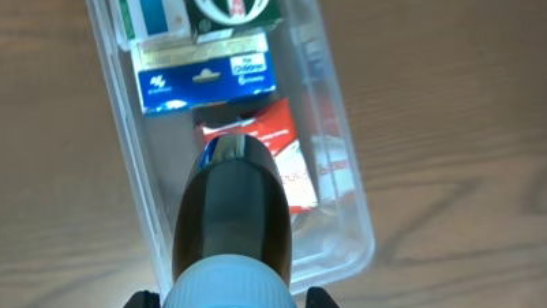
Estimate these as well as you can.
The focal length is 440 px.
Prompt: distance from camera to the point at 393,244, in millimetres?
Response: Approximately 385 mm.

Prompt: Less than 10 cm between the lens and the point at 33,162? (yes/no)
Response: no

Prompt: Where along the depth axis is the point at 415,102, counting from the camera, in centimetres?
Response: 39.4 cm from the camera.

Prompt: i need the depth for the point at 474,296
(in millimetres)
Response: Roughly 400 mm.

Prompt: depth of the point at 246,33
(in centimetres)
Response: 32.4 cm, roughly.

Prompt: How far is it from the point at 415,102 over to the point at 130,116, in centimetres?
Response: About 23.9 cm, straight-line.

